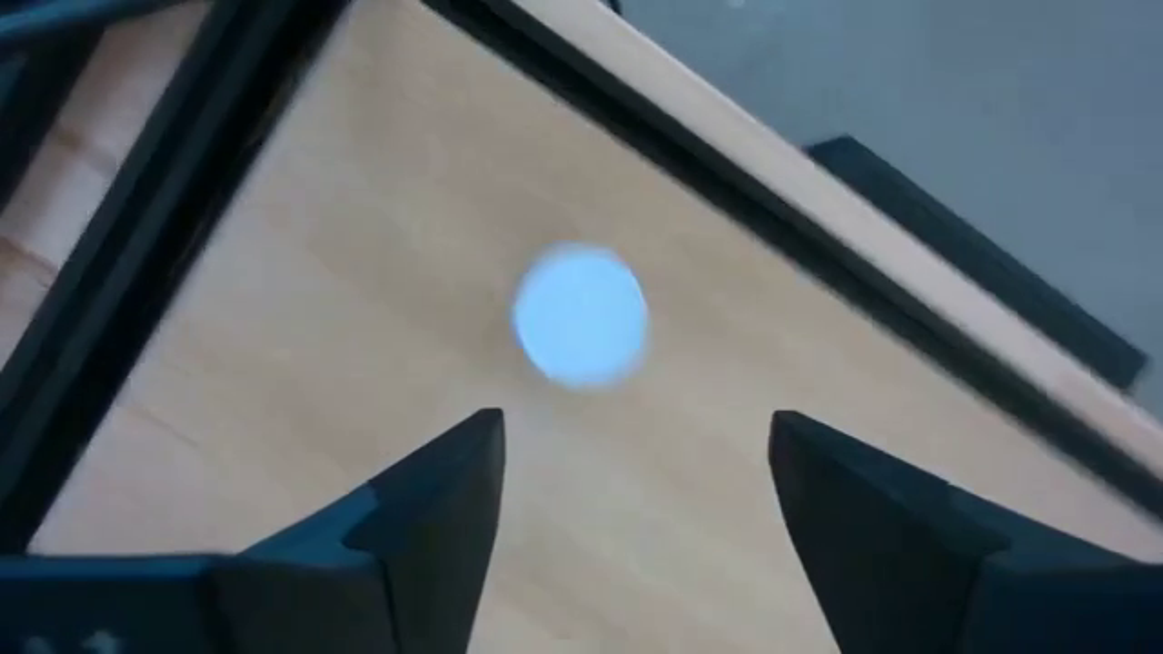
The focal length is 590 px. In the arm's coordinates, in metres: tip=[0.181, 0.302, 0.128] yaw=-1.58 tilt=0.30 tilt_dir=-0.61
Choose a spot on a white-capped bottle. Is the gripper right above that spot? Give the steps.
White-capped bottle: pixel (580, 317)
Spot straight below the gripper: (578, 368)
Gap right in the picture ≈ -0.010 m
Gap up in the picture ≈ 0.021 m
Picture right, in the arm's axes = (cos(yaw), sin(yaw)) = (cos(-1.58), sin(-1.58)) = (-0.009, -1.000)
Picture up, in the arm's axes = (-sin(yaw), cos(yaw)) = (1.000, -0.009)
Move = gap right · picture right + gap up · picture up = -0.010 · (-0.009, -1.000) + 0.021 · (1.000, -0.009) = (0.021, 0.010) m
Target = tip + move = (0.181, 0.302) + (0.021, 0.010) = (0.202, 0.312) m
Length of the move = √(0.021² + 0.010²) = 0.023 m
Lined up (within 0.02 m)? 0.023 ≥ 0.02, so no
